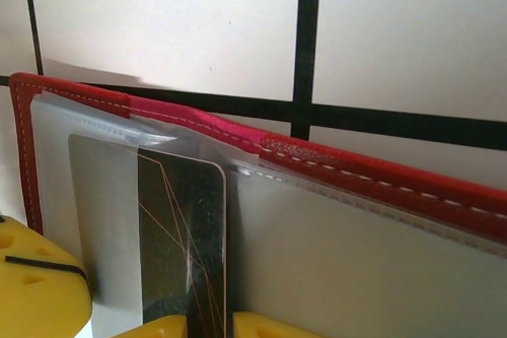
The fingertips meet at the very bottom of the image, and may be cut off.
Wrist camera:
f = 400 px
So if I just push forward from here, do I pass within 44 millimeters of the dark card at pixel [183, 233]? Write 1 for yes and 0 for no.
1
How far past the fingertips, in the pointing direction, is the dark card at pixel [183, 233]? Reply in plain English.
6 millimeters or so.
